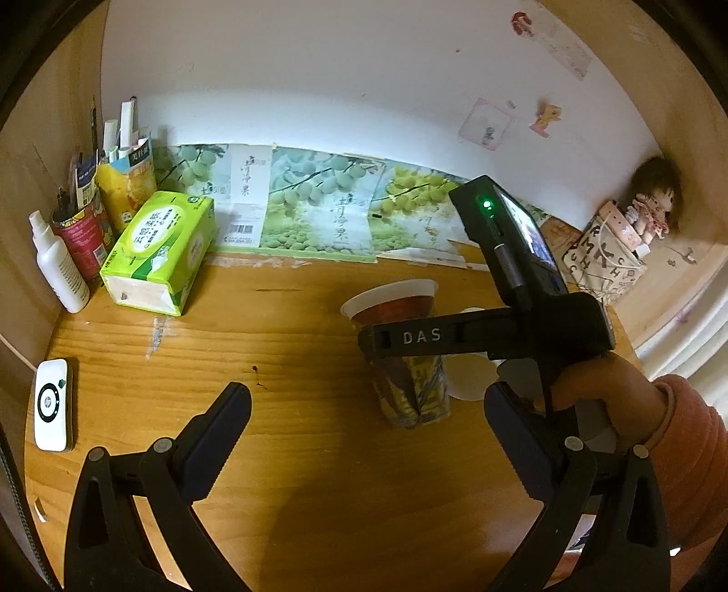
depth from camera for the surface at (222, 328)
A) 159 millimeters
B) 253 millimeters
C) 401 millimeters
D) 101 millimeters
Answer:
B
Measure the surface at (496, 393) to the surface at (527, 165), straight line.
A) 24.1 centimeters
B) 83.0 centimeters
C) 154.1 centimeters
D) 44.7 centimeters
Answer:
D
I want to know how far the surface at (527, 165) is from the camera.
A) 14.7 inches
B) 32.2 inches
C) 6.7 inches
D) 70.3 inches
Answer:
A
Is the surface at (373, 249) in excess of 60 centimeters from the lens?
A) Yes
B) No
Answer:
B
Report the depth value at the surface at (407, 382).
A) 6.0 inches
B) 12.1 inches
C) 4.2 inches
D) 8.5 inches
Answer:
D
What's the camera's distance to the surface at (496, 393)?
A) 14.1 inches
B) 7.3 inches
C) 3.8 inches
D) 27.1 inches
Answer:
C
